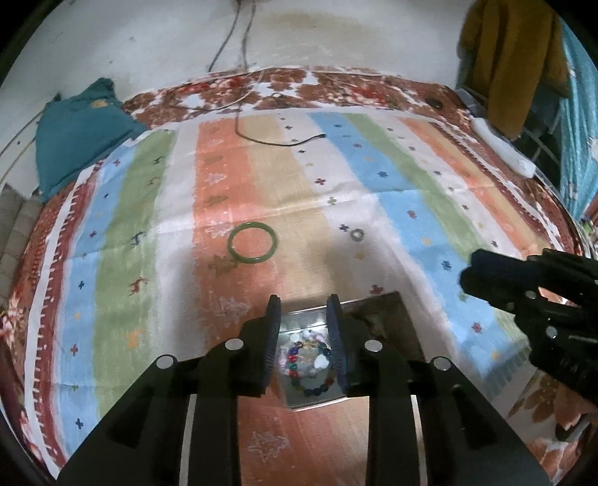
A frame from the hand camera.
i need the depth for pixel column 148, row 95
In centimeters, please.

Looks like 61.1 cm.

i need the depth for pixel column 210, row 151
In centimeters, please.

Looks like 45.1 cm.

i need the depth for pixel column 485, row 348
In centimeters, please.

Looks like 23.7 cm.

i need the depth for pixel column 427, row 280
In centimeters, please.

Looks like 30.7 cm.

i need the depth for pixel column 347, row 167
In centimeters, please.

Looks like 45.2 cm.

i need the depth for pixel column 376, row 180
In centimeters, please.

Looks like 43.6 cm.

